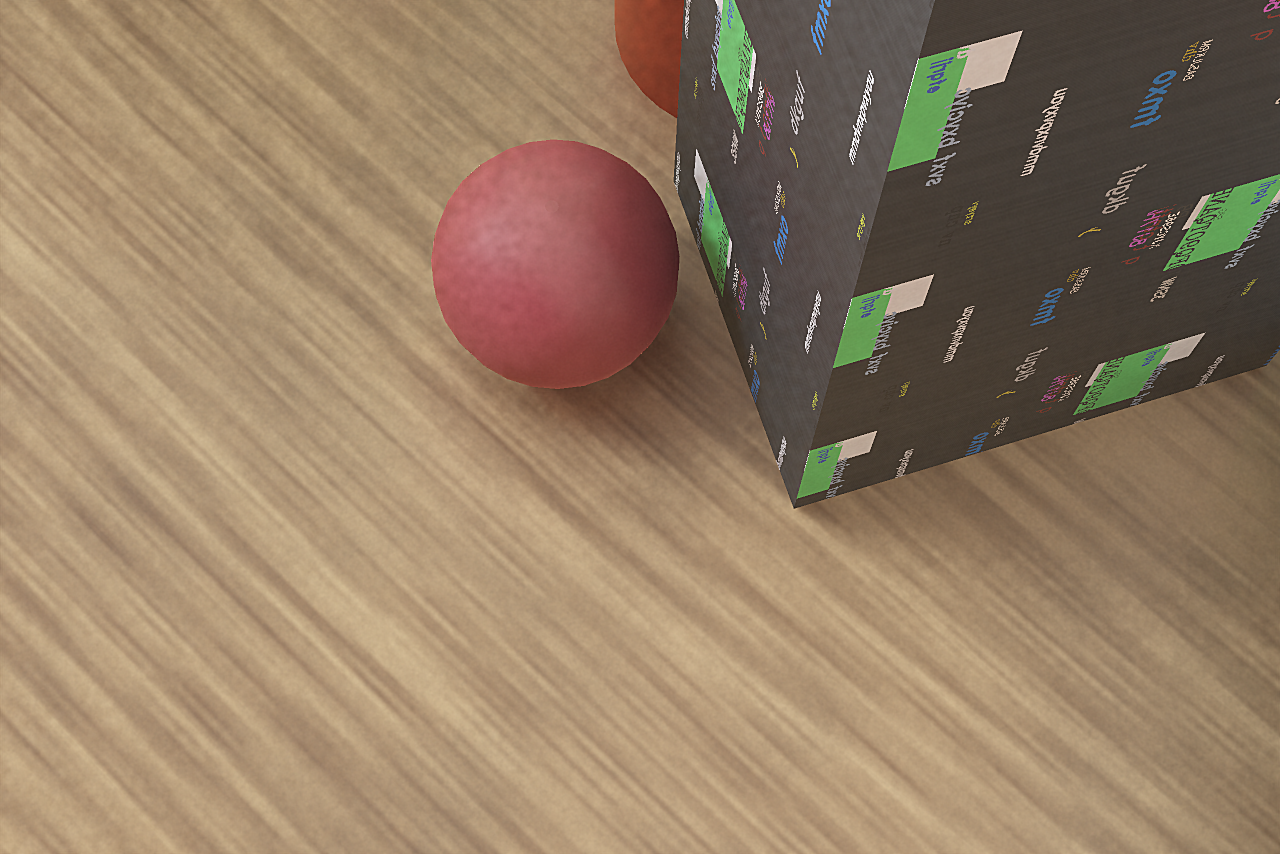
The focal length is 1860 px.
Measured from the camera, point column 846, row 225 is 22.3cm away.
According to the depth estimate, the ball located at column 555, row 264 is 28.0cm from the camera.
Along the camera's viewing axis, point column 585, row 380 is 29.5cm out.
